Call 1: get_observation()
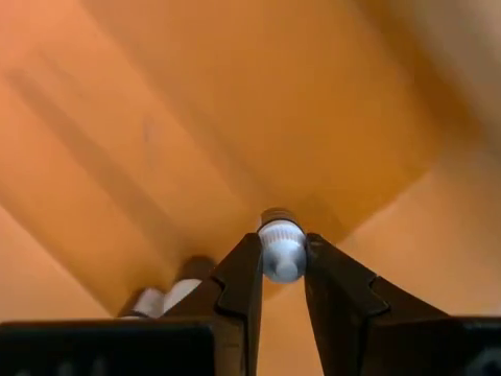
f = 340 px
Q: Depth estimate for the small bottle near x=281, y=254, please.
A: 3.9 inches
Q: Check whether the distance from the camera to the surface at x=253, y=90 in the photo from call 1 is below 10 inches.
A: yes
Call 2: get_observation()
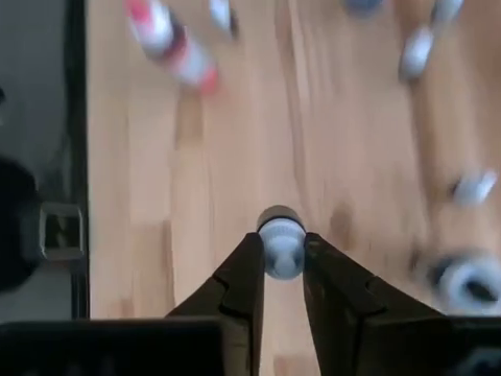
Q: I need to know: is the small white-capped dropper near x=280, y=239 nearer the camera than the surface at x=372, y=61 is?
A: yes
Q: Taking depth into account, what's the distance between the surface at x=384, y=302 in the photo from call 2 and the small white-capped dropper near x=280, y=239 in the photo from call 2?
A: 1.8 inches
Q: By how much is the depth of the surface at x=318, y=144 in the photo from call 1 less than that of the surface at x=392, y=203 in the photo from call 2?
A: 4.9 inches
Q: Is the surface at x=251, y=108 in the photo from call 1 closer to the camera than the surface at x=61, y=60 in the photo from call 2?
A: yes
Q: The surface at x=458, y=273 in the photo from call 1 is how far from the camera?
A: 6.2 inches
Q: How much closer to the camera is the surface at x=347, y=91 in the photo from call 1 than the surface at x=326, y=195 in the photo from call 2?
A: 5.7 inches
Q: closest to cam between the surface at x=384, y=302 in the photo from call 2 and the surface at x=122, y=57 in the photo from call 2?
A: the surface at x=384, y=302 in the photo from call 2
